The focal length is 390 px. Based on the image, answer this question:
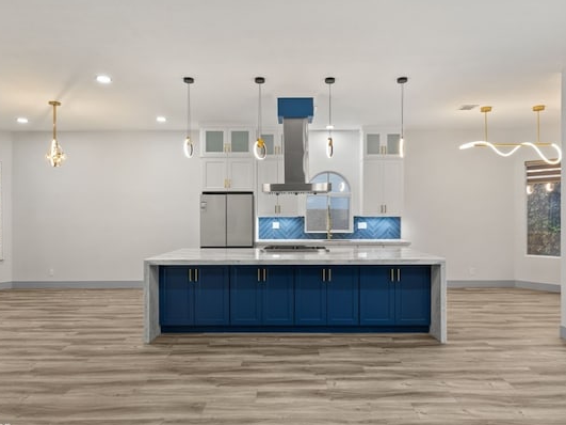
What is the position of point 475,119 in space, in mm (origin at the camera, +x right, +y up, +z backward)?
(3283, 1584, -6640)

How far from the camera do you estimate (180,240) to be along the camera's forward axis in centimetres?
763

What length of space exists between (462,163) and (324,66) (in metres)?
4.47

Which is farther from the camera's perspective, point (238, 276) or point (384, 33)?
point (238, 276)

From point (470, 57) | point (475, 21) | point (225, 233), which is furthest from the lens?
point (225, 233)

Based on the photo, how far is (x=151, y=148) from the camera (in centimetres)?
767

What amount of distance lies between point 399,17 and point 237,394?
3.22 m

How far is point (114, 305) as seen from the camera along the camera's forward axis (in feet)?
19.8

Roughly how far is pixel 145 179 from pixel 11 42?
4045mm

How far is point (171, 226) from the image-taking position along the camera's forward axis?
7.63 meters

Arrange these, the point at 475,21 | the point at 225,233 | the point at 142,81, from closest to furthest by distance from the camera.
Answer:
1. the point at 475,21
2. the point at 142,81
3. the point at 225,233

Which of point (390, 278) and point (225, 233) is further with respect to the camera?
point (225, 233)

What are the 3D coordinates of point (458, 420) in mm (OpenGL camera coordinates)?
(1140, -1343, -2521)

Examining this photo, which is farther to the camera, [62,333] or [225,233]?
[225,233]

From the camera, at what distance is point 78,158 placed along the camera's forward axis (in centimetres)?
769

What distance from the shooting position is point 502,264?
7429 mm

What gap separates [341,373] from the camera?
3.30 metres

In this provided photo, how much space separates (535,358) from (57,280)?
781 centimetres

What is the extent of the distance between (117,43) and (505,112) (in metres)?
5.67

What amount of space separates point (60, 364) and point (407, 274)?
3592mm

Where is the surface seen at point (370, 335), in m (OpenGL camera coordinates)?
(0.98, -1.38, -4.40)

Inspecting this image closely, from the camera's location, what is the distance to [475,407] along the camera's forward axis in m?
2.68

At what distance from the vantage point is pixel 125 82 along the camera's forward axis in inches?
191
